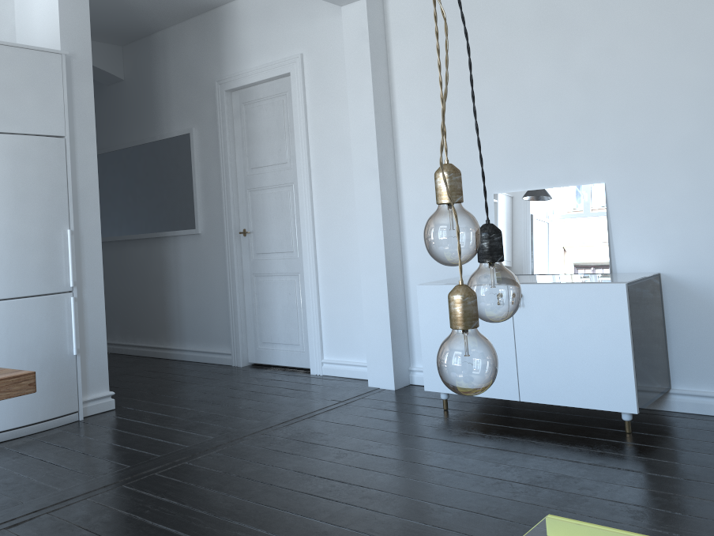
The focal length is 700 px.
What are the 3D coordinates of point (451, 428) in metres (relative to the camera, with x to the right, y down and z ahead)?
(0.50, 0.84, 3.78)

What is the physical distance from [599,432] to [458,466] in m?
0.82

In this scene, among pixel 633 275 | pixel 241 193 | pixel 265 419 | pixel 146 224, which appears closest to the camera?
pixel 265 419

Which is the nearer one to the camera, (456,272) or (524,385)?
(524,385)

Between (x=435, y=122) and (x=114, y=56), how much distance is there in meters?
3.83

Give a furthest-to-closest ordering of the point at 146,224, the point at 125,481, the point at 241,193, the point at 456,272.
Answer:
1. the point at 146,224
2. the point at 241,193
3. the point at 456,272
4. the point at 125,481

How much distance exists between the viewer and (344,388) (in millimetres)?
4888

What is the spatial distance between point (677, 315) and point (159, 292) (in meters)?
4.62

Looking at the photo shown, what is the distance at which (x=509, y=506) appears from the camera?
2723 millimetres

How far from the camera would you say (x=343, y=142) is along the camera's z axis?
5.09 meters

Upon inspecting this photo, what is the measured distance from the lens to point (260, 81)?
18.3 feet

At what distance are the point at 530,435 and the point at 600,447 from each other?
36 centimetres

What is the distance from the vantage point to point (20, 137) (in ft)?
13.7

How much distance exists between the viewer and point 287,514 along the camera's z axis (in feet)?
9.17

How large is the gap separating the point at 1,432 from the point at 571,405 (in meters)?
3.20

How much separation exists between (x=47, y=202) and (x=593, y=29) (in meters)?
3.44

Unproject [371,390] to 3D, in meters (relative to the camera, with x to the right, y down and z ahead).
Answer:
(0.10, 0.81, 4.74)

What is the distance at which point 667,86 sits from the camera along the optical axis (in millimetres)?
3642

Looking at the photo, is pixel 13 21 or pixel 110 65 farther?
pixel 110 65

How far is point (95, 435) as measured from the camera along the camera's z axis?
4135 millimetres

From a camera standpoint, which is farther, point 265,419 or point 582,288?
point 265,419

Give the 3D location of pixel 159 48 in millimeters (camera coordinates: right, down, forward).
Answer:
(-1884, -2081, 6421)

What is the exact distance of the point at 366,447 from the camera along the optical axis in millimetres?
3550
